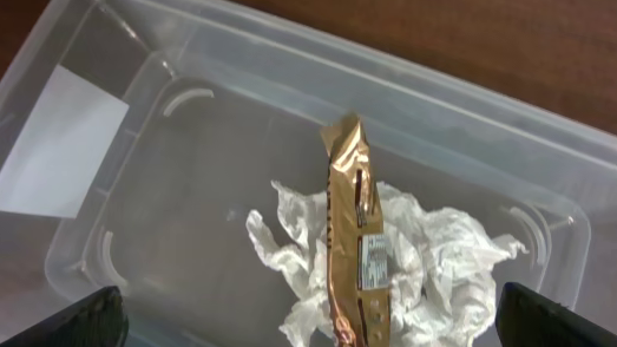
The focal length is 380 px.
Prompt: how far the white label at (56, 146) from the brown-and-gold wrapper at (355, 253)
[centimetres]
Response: I'd say 17.9 cm.

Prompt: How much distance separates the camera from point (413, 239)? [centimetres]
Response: About 23.3 cm from the camera.

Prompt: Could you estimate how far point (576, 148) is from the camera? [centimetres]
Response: 16.6 cm or so.

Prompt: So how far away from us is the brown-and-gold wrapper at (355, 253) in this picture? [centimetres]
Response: Somewhere near 21.0 cm.

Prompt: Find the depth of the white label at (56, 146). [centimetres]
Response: The depth is 21.8 cm.

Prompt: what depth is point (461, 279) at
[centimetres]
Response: 22.9 cm.

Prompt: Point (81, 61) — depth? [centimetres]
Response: Approximately 21.4 cm.

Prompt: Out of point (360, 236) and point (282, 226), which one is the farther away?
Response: Looks like point (282, 226).

